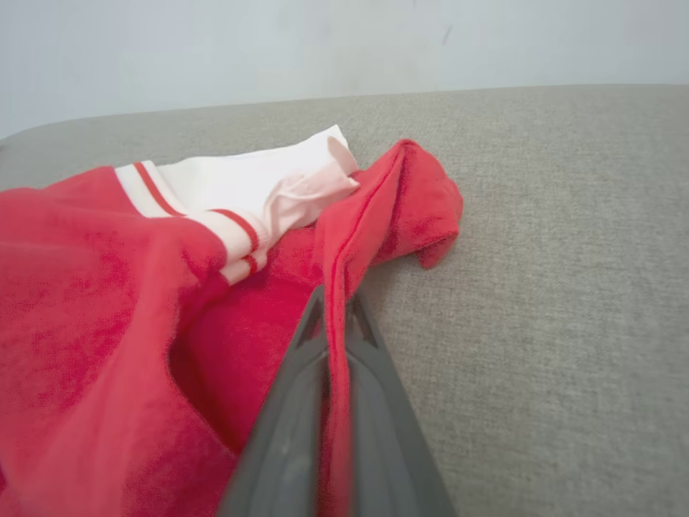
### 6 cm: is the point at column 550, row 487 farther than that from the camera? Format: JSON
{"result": true}

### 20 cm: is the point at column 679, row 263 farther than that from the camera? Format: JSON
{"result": false}

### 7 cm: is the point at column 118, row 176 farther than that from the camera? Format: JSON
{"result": true}

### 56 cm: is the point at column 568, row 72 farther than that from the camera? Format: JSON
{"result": false}

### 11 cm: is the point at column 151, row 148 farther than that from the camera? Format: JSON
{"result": true}

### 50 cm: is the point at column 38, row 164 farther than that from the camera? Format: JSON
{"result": false}

